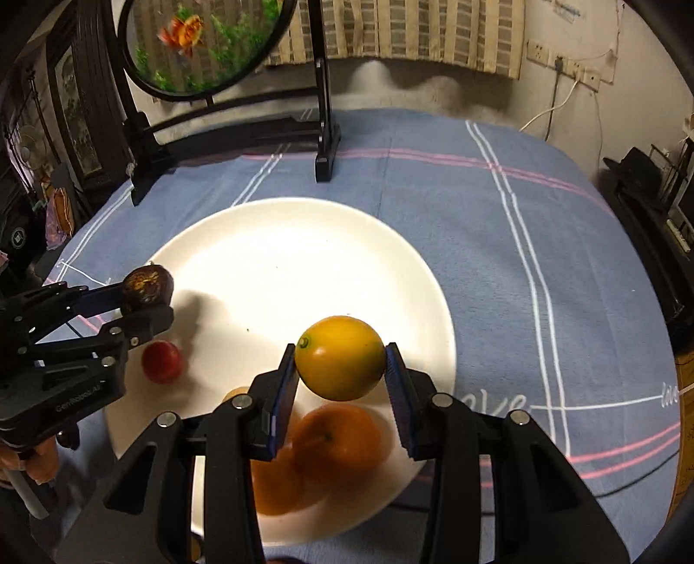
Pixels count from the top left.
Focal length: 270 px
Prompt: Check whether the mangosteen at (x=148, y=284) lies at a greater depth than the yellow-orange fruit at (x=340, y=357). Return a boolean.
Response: true

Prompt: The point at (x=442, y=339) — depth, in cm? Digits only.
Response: 14.0

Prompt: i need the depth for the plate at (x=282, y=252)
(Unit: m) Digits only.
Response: 0.216

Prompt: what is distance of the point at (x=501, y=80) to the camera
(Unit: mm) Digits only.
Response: 579

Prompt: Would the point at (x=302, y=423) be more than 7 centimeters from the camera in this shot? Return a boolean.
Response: true

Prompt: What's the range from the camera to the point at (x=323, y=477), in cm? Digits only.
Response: 9.9

